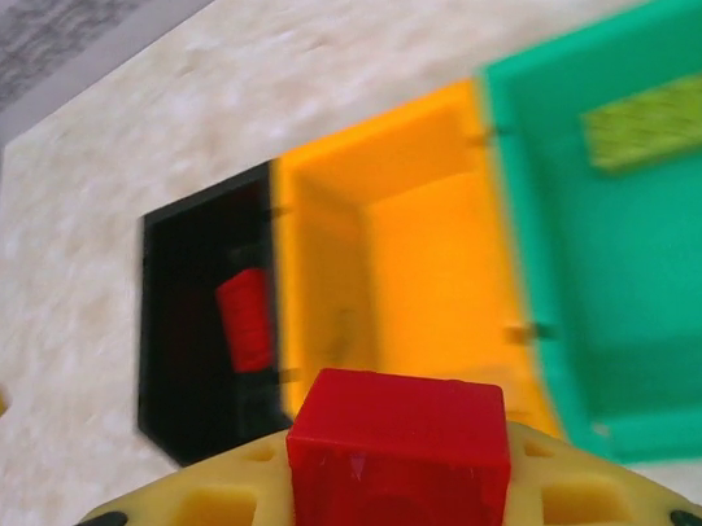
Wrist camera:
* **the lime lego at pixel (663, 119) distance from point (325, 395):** 0.24 m
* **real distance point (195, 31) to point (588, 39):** 0.41 m
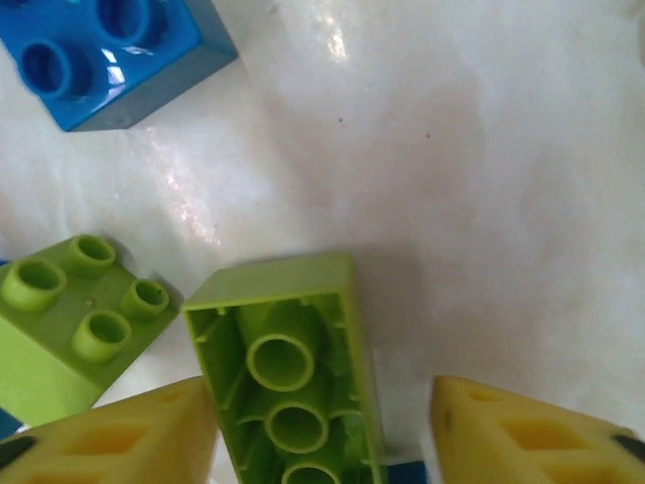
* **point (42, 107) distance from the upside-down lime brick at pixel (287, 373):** 0.08 m
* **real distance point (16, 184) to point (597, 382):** 0.15 m
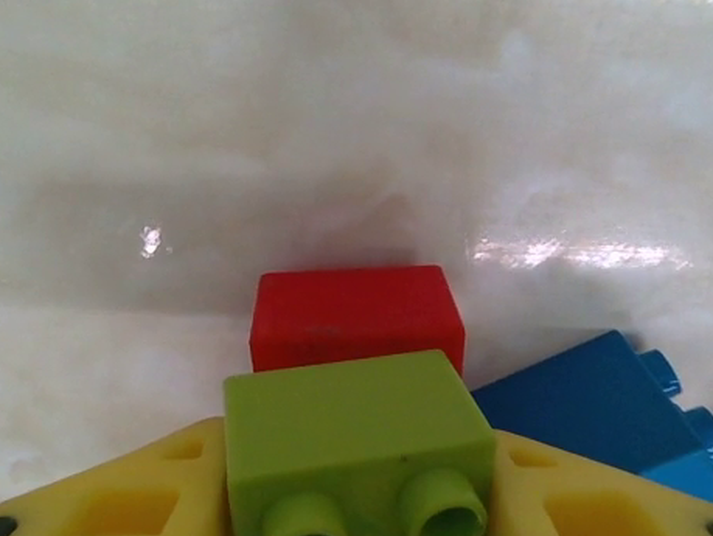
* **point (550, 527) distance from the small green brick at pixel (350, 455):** 0.02 m
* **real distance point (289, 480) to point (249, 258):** 0.05 m
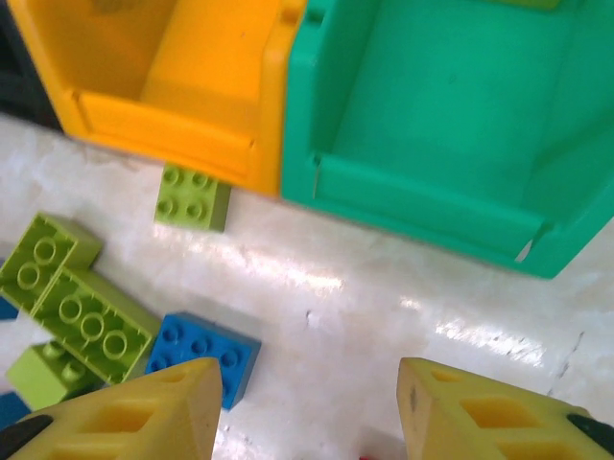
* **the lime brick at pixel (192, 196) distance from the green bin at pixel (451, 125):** 0.14 m
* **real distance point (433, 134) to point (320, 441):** 0.17 m
